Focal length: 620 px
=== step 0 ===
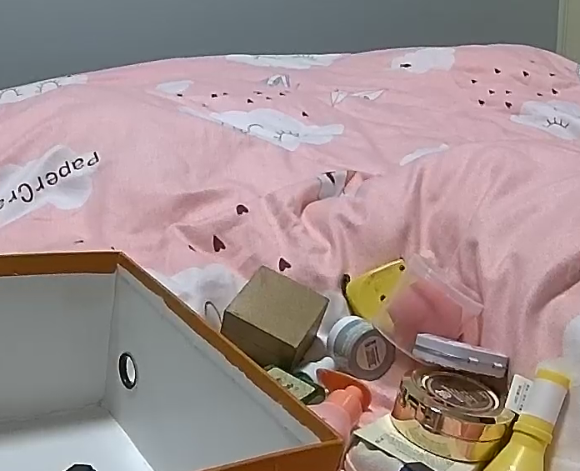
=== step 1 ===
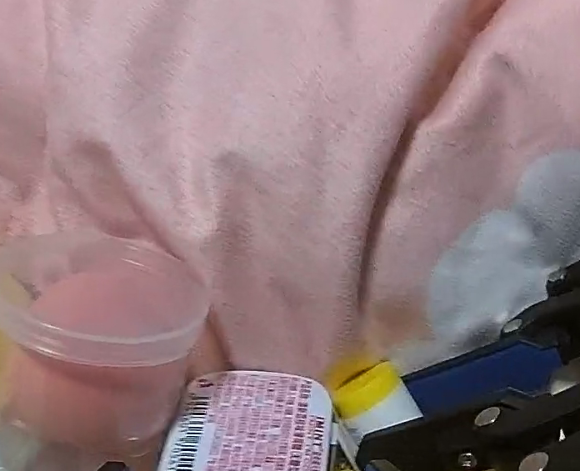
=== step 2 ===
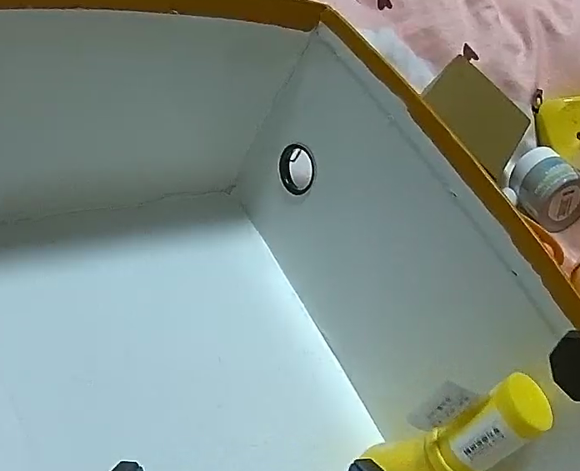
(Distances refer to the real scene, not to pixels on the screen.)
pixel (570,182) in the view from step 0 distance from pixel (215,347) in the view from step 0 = 32.2 centimetres.
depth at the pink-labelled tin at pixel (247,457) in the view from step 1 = 15.5 centimetres.
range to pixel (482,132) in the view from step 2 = 32.3 centimetres.
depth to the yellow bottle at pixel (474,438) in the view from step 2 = 18.8 centimetres.
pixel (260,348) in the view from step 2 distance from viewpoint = 26.0 centimetres.
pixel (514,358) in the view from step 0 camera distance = 37.2 centimetres.
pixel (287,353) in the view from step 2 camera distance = 26.4 centimetres.
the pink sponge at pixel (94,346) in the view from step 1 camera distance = 14.5 centimetres.
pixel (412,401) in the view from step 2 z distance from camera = 24.0 centimetres.
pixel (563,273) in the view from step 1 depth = 17.3 centimetres.
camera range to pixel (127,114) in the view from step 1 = 17.1 centimetres.
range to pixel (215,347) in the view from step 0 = 30.1 centimetres.
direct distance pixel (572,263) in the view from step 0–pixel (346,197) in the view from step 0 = 22.4 centimetres.
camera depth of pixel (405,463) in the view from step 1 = 15.7 centimetres.
